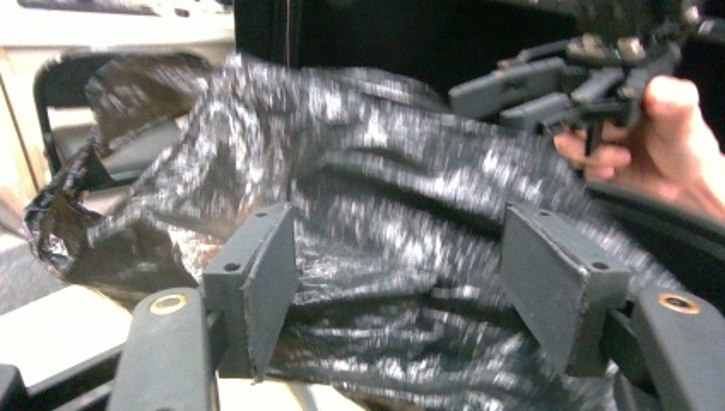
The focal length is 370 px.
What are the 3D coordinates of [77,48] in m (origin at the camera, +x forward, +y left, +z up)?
(1.231, 0.956, 0.524)

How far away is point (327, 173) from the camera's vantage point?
0.11 m

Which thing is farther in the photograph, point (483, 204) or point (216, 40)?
point (216, 40)

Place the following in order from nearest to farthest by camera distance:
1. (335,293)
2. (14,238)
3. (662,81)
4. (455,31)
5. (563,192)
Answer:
(335,293) < (563,192) < (662,81) < (455,31) < (14,238)

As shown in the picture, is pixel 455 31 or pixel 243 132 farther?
pixel 455 31

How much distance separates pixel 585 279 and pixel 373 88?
0.10 metres

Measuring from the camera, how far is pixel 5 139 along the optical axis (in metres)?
1.17

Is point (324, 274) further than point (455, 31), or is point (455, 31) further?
point (455, 31)

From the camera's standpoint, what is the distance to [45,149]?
3.283 feet

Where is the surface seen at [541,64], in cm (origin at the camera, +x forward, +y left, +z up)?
(26.0, -12.5, 9.9)

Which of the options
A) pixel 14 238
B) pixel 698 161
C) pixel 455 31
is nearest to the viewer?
pixel 698 161

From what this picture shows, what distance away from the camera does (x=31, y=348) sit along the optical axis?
1.185 feet

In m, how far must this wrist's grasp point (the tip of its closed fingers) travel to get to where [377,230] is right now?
0.01

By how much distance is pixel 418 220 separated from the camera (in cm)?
10.6

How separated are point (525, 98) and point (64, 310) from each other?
0.50 m

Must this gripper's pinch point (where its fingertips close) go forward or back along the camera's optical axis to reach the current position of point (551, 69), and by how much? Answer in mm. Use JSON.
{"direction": "forward", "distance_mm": 142}

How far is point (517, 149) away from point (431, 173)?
0.108 feet

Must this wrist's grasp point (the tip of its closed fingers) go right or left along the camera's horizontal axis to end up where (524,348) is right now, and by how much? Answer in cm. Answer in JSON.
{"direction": "right", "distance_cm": 3.0}

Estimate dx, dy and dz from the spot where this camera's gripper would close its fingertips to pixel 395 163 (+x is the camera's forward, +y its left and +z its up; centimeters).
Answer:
(0.1, 0.0, 2.0)

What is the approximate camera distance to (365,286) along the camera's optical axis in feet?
0.30

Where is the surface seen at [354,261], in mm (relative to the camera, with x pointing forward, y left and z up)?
(99, 2, -15)

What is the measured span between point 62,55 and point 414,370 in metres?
1.11

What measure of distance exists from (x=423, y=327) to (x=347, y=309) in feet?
0.06

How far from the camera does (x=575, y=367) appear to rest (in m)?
0.07

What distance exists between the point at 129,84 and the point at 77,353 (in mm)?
358

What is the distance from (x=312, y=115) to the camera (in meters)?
0.13

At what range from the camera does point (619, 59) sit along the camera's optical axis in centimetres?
23.0
